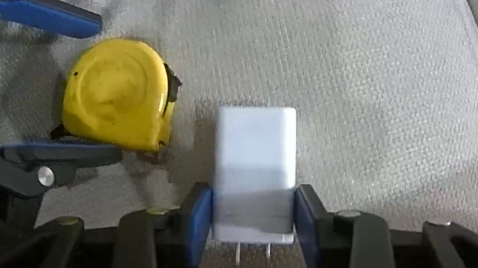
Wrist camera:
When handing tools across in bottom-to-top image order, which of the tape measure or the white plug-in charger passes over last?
The tape measure
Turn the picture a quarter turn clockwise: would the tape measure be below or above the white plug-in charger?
Above
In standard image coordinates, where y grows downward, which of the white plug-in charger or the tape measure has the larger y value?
The white plug-in charger
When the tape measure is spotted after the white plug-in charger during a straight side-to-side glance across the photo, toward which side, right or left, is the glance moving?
Left
